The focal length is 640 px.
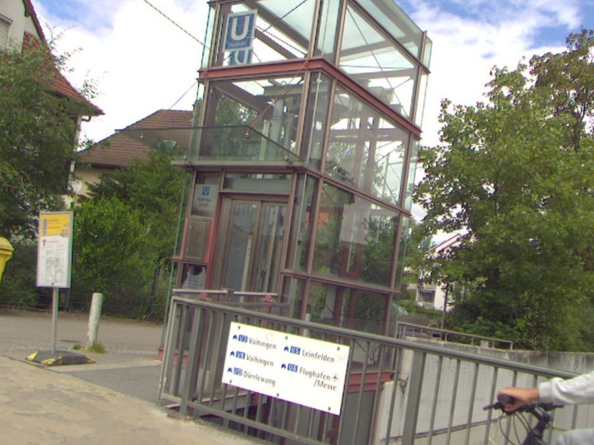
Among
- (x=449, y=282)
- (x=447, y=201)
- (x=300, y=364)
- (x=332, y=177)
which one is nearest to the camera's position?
(x=300, y=364)

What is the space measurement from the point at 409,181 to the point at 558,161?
9.00 m

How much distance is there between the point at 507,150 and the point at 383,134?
23.0 ft

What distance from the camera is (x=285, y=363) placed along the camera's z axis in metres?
4.93

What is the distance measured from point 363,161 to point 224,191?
189 cm

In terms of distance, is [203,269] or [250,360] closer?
[250,360]

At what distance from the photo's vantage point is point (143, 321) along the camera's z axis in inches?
637

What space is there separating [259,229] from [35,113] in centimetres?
887

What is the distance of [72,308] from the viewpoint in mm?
15733

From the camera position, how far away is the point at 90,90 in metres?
16.1

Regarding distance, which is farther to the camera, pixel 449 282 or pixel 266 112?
pixel 449 282

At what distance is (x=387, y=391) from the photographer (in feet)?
30.1

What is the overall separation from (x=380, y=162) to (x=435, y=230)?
9.17m

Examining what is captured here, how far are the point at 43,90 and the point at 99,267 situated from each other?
4.02 m

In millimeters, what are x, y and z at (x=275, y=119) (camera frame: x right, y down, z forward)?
(-312, -1427, 9369)

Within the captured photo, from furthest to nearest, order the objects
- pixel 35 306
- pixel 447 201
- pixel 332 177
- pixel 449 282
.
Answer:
pixel 447 201, pixel 449 282, pixel 35 306, pixel 332 177

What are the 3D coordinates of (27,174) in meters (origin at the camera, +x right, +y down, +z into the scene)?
(-5.72, -0.96, 13.78)

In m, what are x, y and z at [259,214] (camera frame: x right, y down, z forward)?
(-0.55, -0.10, 9.40)

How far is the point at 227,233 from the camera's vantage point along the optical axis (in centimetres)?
799

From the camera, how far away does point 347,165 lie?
8684 millimetres

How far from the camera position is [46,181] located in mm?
15759

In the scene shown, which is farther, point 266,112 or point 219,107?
point 219,107

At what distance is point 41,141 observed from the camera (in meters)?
14.4
